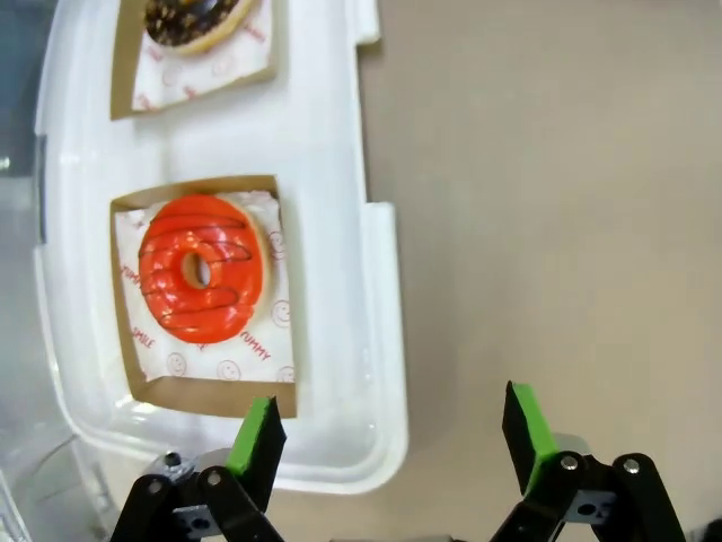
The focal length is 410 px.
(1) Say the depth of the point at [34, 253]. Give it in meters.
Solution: Approx. 0.274 m
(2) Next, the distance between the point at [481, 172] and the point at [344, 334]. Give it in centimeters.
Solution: Approx. 13.0 cm
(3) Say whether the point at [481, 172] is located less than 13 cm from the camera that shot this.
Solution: No
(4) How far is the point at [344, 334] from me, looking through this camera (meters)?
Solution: Approx. 0.255 m
